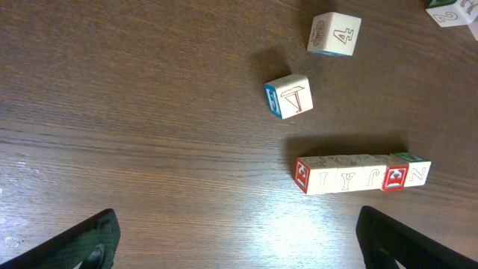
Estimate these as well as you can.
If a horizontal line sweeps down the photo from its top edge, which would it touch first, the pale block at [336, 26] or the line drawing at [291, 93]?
the pale block

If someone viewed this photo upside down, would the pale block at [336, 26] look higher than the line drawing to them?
no

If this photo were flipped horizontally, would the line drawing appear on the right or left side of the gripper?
left

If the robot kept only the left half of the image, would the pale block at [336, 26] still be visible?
no

